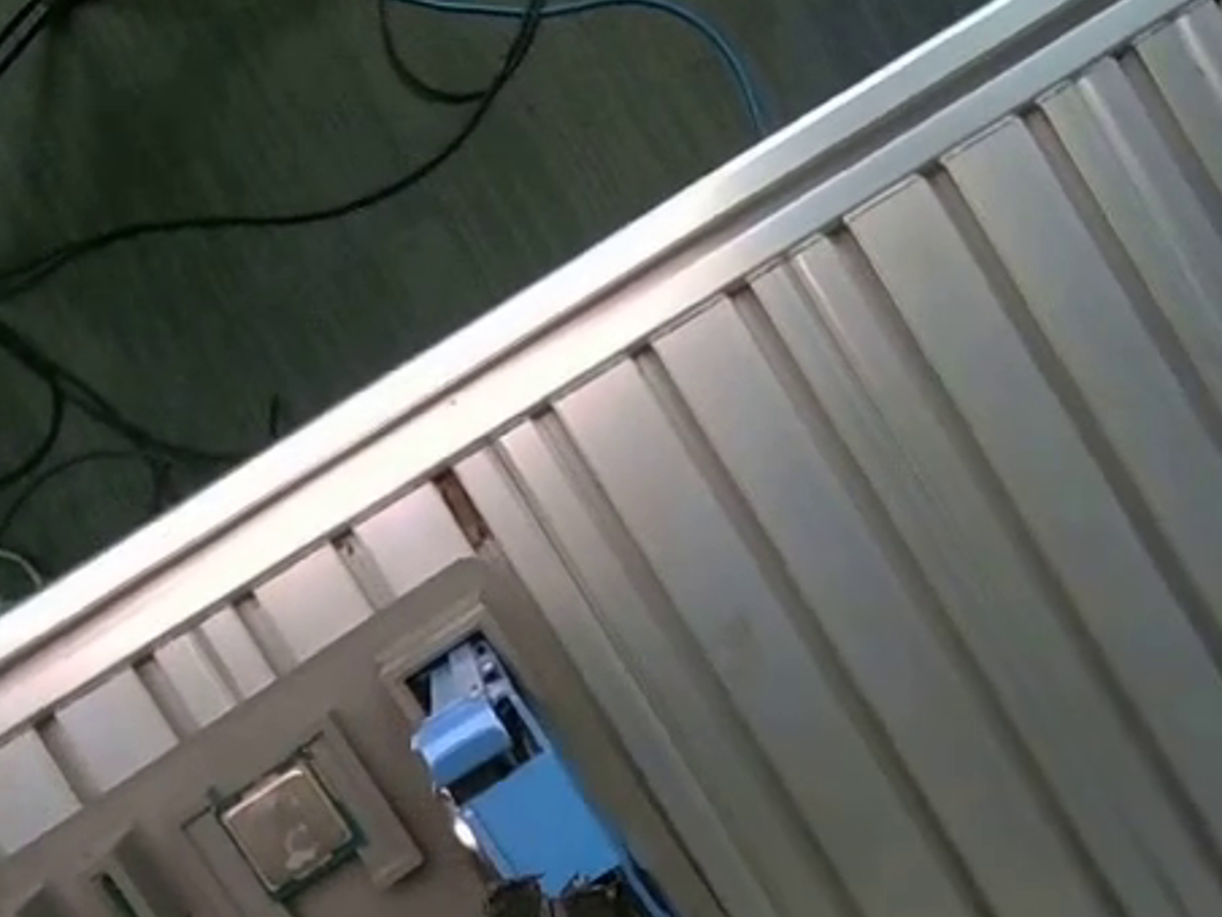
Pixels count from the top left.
In reality, the processor chip at x=290, y=823 is 0.035 m wide.
When the disk at x=542, y=834 and the grey fixture plate at x=398, y=634 are compared by camera distance, the farther is the grey fixture plate.
The distance between the lens and the processor chip at x=290, y=823 is 0.344 m.
